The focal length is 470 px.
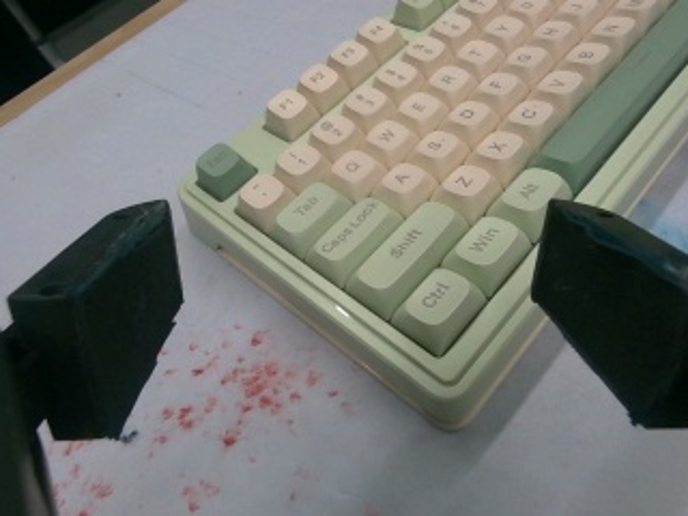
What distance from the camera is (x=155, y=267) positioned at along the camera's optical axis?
0.091 m

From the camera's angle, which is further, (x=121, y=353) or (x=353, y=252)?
(x=353, y=252)

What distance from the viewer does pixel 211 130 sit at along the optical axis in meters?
0.267

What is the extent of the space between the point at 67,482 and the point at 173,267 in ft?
0.363

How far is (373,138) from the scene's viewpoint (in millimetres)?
174

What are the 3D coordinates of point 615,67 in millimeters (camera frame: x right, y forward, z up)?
(102, 176, 72)

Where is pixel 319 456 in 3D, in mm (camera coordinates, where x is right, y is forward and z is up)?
(-8, 141, -60)

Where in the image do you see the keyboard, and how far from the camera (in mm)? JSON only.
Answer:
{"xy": [437, 194], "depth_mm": 155}

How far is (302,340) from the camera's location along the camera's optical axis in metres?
0.167

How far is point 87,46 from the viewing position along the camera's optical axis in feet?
4.864

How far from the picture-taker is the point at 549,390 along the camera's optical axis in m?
0.136

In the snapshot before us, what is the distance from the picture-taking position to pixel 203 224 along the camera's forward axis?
0.188m

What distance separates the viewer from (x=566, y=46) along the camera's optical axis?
185mm

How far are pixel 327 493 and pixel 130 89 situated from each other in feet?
1.009

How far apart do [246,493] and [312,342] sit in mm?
52

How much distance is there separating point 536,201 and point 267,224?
0.291 ft

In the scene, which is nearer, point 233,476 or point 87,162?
point 233,476
